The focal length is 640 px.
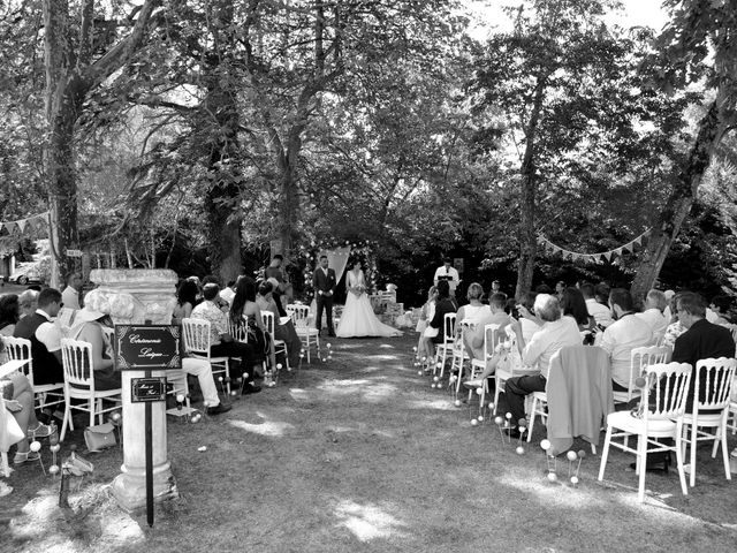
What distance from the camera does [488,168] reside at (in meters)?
14.3

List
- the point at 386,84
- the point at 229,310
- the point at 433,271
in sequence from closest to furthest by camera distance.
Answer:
1. the point at 229,310
2. the point at 386,84
3. the point at 433,271

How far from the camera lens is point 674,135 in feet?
39.2

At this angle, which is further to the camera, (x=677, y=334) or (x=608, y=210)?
(x=608, y=210)

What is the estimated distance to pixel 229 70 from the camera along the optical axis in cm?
895

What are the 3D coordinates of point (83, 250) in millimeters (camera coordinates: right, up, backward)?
(-5648, 513, -12711)

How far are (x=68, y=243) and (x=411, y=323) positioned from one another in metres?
7.20

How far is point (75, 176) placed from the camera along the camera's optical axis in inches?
341

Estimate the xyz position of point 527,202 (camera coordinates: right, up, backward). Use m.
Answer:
(3.19, 1.49, -12.84)

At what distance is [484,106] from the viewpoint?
1221 cm

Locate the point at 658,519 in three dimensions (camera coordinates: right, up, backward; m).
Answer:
(1.68, -1.41, -3.72)

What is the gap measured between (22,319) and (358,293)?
23.4 ft

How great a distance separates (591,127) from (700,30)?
239 inches

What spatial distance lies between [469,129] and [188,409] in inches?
384

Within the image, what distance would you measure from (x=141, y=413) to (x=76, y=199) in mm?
6080

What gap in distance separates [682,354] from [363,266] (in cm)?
1109

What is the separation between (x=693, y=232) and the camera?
16750mm

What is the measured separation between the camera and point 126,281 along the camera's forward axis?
3.84 meters

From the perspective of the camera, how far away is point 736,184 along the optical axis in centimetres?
1622

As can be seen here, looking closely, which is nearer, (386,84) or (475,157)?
(386,84)

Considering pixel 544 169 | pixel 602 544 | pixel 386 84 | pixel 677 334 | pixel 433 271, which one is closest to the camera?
pixel 602 544

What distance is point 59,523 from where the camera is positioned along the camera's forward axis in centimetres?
365
